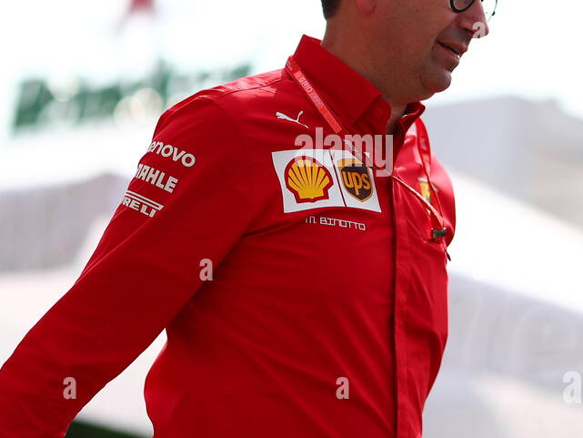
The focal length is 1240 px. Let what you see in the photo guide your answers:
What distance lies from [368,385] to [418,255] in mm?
244

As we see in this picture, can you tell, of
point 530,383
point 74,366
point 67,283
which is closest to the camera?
point 74,366

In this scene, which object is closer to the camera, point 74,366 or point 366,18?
point 74,366

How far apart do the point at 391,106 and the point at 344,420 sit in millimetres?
548

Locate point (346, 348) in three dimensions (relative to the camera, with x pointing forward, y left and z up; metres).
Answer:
(1.82, -0.08, -0.19)

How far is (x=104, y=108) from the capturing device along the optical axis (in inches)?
581

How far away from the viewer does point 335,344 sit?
1.81 meters

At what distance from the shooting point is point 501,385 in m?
4.95

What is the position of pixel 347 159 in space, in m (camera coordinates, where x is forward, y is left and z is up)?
(1.94, -0.09, 0.09)

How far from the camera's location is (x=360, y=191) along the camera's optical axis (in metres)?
1.93

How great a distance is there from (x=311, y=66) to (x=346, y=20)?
100 millimetres

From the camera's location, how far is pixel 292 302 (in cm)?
181

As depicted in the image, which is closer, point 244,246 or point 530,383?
point 244,246

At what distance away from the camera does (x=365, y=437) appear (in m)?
1.81

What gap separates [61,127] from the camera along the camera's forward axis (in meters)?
15.6

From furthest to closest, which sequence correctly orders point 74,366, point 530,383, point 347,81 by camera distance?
point 530,383
point 347,81
point 74,366

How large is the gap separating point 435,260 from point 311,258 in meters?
0.27

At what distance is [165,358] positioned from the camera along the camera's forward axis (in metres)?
1.90

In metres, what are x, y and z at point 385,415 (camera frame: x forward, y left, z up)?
(1.84, -0.14, -0.29)

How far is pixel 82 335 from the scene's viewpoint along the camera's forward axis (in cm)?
173

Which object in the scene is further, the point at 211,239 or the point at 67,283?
the point at 67,283

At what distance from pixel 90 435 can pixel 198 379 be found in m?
10.2

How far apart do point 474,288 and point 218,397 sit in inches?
61.1
